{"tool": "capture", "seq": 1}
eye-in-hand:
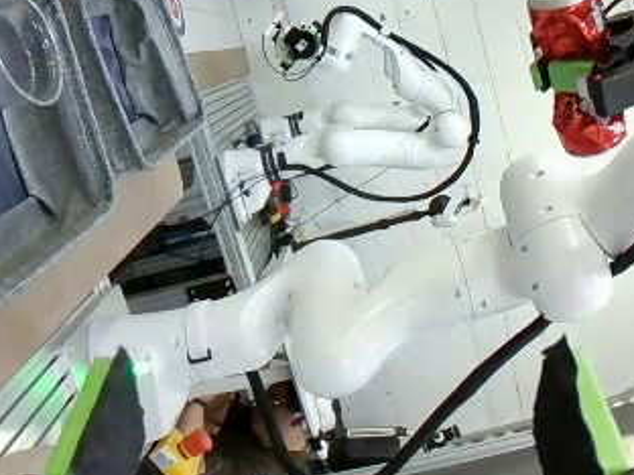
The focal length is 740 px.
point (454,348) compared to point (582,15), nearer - point (582,15)
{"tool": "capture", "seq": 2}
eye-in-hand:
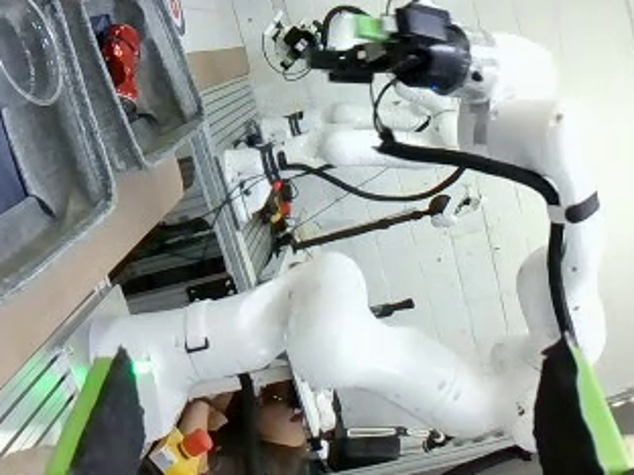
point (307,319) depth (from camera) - 0.93 meters
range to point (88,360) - 0.99 meters
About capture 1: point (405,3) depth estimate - 3.40 meters
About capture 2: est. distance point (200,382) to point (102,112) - 0.43 meters
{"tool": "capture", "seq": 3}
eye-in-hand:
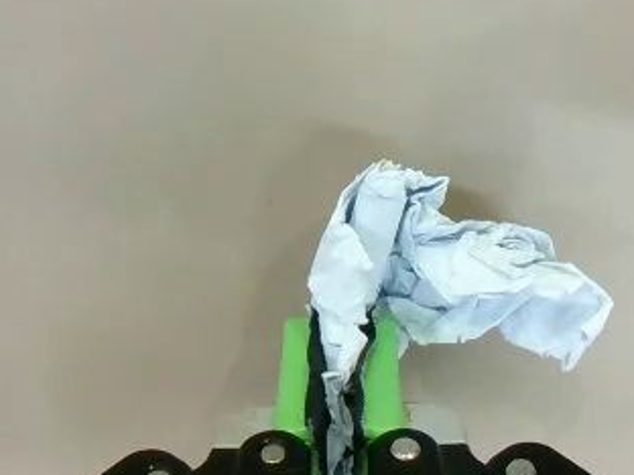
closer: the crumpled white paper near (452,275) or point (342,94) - the crumpled white paper near (452,275)
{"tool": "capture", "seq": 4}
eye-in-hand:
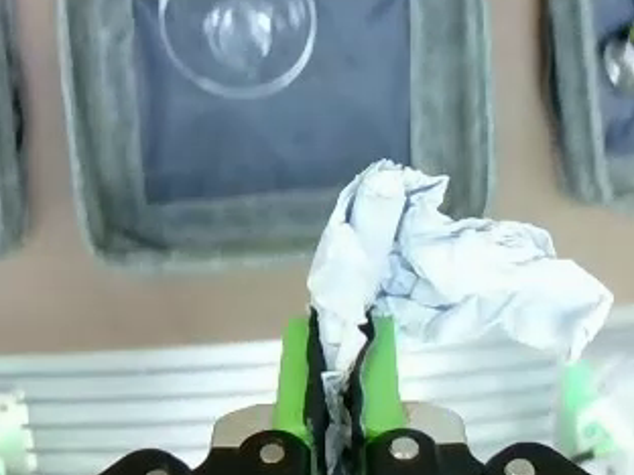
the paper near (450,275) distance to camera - 0.14 meters
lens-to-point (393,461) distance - 0.11 meters
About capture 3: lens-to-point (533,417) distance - 0.18 meters
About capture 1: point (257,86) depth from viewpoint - 3.16 meters
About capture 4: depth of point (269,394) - 0.75 meters
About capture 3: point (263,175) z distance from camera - 0.17 meters
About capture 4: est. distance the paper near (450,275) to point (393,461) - 0.04 meters
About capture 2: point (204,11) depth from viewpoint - 2.36 meters
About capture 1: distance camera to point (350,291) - 0.96 meters
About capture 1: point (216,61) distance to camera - 2.36 meters
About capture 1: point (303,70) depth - 1.96 meters
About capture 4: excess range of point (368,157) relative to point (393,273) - 0.42 meters
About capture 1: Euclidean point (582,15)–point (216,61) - 2.01 meters
